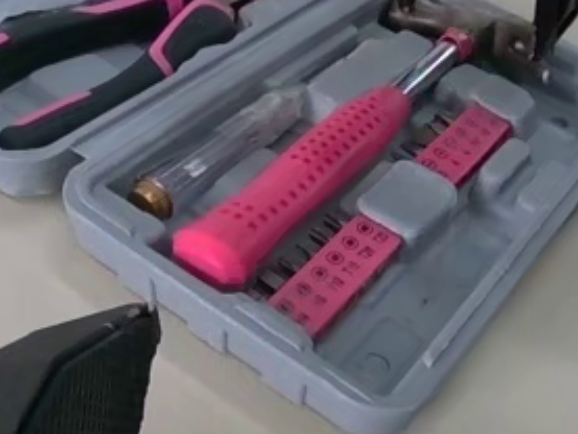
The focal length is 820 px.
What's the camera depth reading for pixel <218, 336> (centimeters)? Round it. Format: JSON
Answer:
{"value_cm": 21}
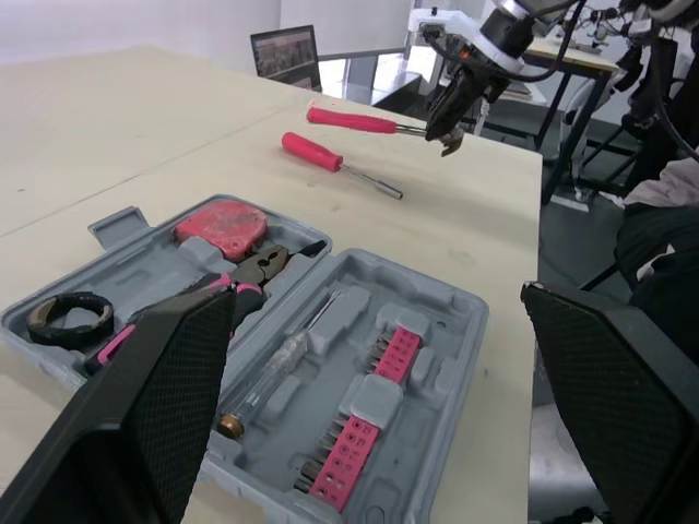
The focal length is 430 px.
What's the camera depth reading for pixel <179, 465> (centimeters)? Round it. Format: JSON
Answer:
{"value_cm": 7}
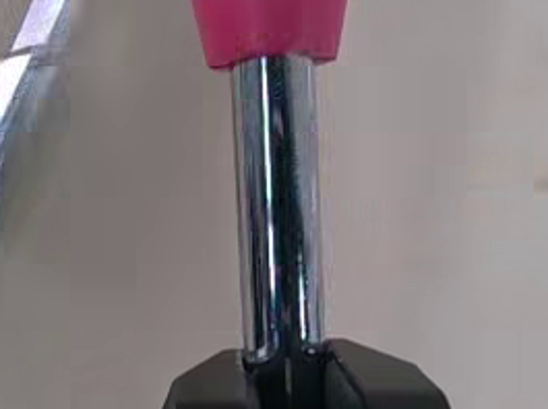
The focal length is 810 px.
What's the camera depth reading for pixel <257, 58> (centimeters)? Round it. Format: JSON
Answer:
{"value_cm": 10}
